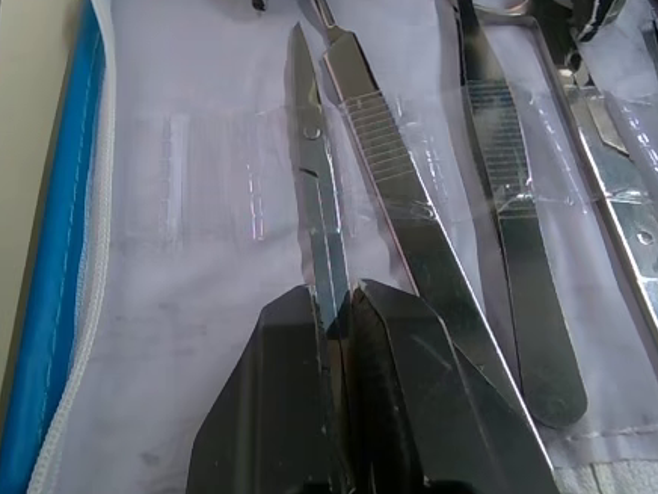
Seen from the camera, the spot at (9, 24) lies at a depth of 0.144 m.
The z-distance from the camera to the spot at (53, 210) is 0.110 m.
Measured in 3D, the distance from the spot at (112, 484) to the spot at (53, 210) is 0.052 m.
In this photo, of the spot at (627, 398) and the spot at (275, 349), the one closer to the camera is the spot at (275, 349).
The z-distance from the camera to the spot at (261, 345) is 0.075 m.
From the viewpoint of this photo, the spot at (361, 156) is 0.122 m away.
